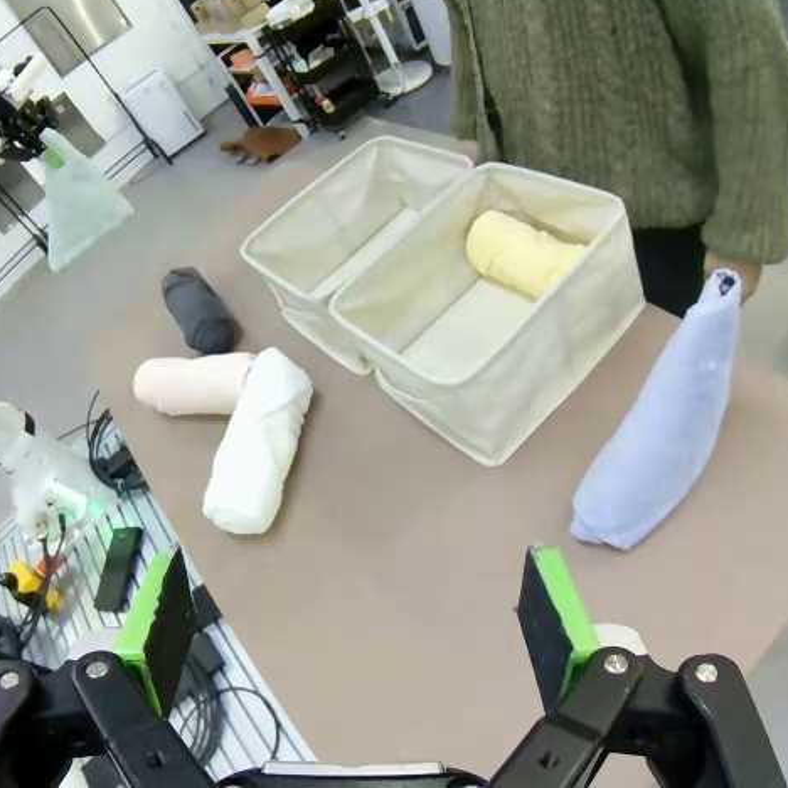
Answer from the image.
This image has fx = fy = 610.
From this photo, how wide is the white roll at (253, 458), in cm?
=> It's about 8.2 cm across.
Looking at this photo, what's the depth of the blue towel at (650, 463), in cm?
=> Roughly 46.8 cm.
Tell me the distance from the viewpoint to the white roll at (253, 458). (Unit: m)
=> Its depth is about 0.673 m.
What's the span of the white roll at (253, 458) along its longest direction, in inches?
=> Best guess, 8.7 in.
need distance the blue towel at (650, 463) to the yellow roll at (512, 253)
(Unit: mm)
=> About 313 mm, straight-line.
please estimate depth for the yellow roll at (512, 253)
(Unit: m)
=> It's about 0.679 m away.
